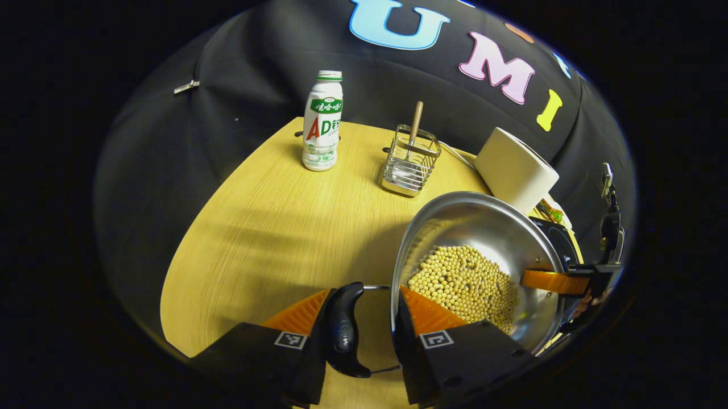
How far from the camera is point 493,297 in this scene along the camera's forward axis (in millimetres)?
166

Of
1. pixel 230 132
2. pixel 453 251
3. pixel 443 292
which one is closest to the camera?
pixel 443 292

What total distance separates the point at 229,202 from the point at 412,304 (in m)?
0.264

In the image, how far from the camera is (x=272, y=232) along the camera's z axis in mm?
200

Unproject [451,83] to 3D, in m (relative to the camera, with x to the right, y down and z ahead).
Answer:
(0.309, -0.495, 0.437)

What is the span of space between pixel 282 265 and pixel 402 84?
0.648 meters

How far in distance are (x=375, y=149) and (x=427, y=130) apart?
13.18 inches

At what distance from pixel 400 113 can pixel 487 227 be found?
0.531m

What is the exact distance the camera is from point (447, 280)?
0.183 m

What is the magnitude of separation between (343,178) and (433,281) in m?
0.226

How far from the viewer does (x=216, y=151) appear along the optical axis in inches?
18.71

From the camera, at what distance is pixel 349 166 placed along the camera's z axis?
334 millimetres

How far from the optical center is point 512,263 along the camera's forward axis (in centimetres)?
19.8

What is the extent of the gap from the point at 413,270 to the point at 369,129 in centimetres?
46.8

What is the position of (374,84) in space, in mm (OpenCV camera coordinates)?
(37, -460, 468)

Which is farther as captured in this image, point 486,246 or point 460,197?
point 486,246

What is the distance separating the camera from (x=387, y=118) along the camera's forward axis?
56.7 cm

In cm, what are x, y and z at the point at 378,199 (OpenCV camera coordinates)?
(2.4, -1.5, 28.3)

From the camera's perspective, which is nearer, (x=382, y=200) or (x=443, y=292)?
(x=443, y=292)

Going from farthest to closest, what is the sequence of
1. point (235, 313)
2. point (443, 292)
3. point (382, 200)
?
point (382, 200) > point (443, 292) > point (235, 313)

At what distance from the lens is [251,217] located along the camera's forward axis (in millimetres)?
206

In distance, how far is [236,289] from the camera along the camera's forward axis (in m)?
0.136

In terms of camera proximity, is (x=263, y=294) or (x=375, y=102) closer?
(x=263, y=294)
